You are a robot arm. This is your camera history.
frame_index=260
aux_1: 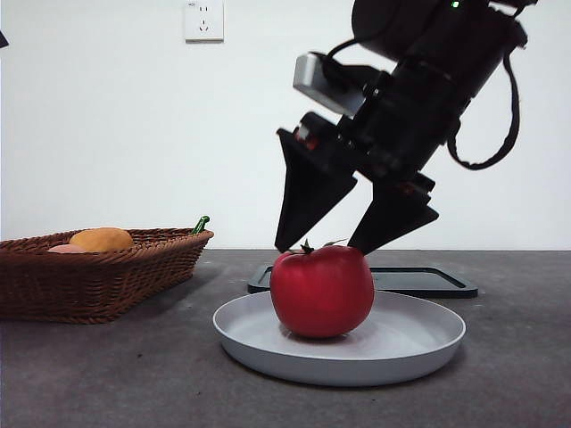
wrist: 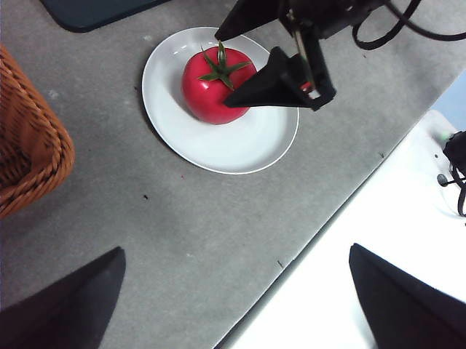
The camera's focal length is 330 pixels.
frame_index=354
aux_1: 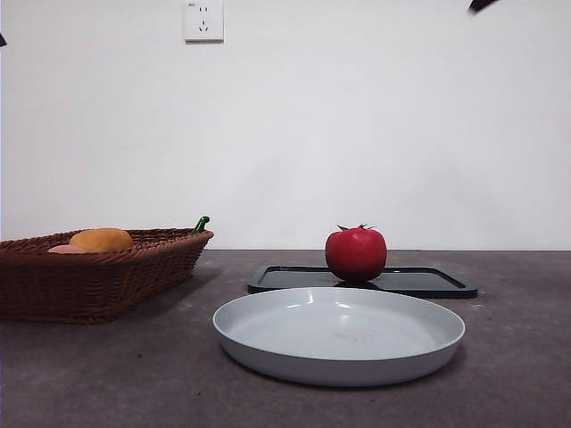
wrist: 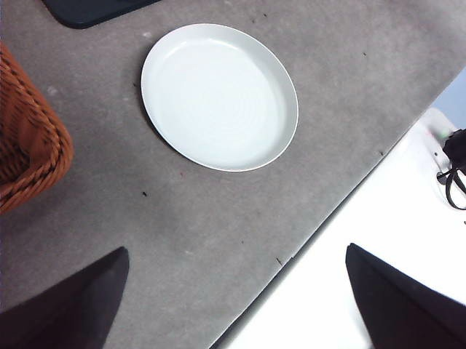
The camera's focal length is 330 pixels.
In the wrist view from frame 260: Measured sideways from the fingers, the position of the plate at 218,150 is 0.9 in to the left.
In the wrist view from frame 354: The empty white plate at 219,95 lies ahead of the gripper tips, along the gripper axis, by 11.7 in.
